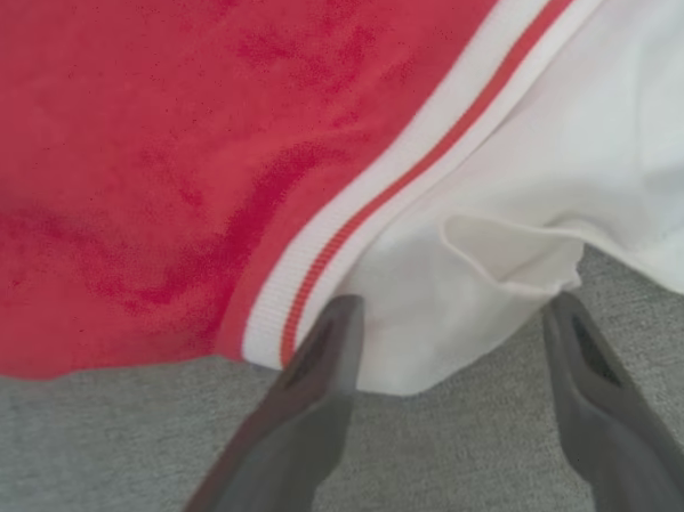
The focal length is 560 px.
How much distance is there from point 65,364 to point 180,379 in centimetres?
2.6

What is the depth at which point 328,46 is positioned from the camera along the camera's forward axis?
0.13 metres

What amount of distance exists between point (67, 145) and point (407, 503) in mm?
107

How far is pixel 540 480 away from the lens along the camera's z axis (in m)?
0.11

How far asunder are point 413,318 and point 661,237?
0.06 meters

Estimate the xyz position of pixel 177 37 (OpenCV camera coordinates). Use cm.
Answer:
(-3.6, -4.9, 14.0)

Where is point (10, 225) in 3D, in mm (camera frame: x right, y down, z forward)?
(-70, -6, 139)

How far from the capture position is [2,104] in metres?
0.14

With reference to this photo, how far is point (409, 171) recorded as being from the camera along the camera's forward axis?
4.64 inches

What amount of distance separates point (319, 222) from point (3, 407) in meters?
0.08

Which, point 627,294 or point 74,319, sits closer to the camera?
point 627,294

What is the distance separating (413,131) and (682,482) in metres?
0.09

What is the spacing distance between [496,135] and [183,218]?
0.07m

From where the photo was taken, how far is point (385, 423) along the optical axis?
11.8 centimetres

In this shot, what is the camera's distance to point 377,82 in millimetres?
125

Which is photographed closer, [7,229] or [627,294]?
[627,294]

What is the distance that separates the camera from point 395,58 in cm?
12.4

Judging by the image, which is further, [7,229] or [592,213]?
[7,229]

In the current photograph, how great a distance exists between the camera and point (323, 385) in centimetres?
8.7

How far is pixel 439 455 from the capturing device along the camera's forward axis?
0.12 m

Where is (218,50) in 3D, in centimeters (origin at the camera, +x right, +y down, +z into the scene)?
(-2.6, -4.6, 13.7)
